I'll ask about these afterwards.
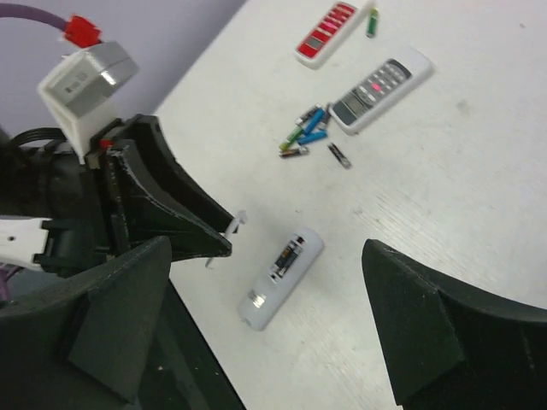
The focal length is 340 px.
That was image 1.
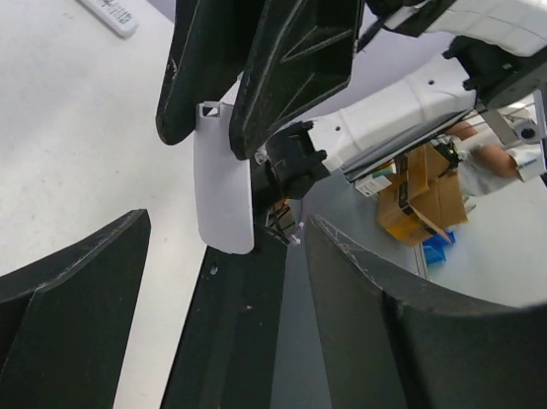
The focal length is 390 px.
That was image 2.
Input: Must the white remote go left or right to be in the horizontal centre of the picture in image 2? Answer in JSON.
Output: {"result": "right"}
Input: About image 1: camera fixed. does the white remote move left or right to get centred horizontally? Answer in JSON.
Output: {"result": "left"}
